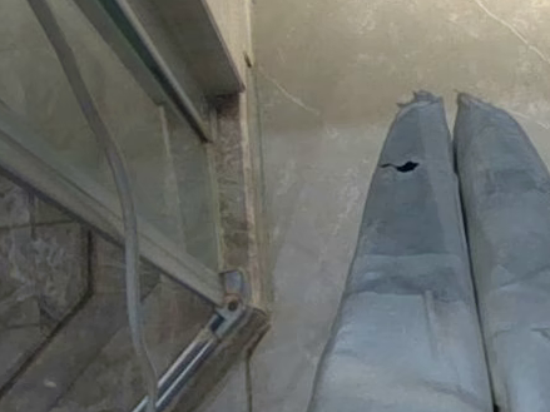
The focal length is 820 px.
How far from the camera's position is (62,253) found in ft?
1.924

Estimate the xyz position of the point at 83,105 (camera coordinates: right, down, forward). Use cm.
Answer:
(-7.7, -4.2, 34.1)

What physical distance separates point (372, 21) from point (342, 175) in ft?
0.425

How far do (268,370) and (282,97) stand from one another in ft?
0.666

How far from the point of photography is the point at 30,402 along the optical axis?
1.821 ft

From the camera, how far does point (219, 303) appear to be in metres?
0.527

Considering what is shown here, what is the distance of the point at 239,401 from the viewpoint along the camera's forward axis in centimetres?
56.1

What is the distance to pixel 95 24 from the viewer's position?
38.0 cm

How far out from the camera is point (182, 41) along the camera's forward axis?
50.0 centimetres

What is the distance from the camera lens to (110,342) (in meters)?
0.559

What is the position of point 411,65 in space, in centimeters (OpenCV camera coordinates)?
(10.6, -11.0, 61.9)

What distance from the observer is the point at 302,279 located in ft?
1.907

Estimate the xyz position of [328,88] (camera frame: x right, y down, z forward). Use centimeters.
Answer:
(4.2, -9.1, 61.9)

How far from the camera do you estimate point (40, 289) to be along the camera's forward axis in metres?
0.579
